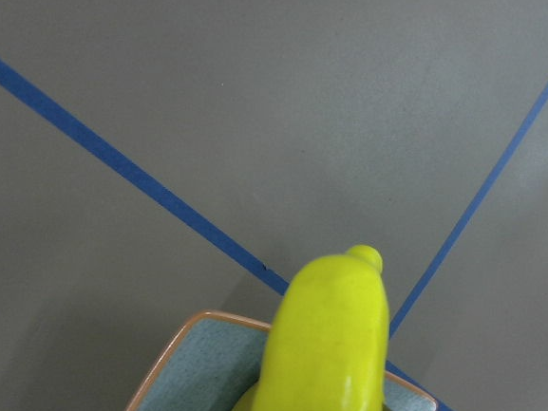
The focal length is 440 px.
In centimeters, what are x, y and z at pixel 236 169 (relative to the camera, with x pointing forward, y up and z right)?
(28.4, 2.3, -2.4)

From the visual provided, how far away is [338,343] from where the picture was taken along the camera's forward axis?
122 mm

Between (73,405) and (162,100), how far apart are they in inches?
7.46

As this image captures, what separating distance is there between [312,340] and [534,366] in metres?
0.47

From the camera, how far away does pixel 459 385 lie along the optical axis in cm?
42.3

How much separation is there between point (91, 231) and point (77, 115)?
0.07 meters

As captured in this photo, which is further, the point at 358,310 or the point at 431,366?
the point at 431,366

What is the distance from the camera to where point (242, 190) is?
0.29 meters

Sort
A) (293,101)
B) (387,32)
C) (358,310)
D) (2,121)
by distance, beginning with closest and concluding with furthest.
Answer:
(358,310) < (2,121) < (293,101) < (387,32)

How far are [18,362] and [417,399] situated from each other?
255 mm

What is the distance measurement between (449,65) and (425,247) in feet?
0.48

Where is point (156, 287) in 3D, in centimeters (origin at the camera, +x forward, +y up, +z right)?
(27.2, -5.1, -7.3)

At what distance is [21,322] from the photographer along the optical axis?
24.1 centimetres

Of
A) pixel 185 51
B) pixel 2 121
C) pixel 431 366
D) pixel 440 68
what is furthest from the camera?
pixel 431 366

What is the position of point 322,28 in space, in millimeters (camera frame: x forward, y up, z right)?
(296, 118, 32)

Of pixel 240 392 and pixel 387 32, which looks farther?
pixel 387 32

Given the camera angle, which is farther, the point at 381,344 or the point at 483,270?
the point at 483,270

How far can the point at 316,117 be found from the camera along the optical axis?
12.00 inches

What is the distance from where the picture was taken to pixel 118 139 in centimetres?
24.8

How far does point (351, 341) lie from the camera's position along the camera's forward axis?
123mm

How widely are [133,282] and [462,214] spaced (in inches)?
11.05

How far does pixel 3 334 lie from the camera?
0.24m

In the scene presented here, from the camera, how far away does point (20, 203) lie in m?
0.23
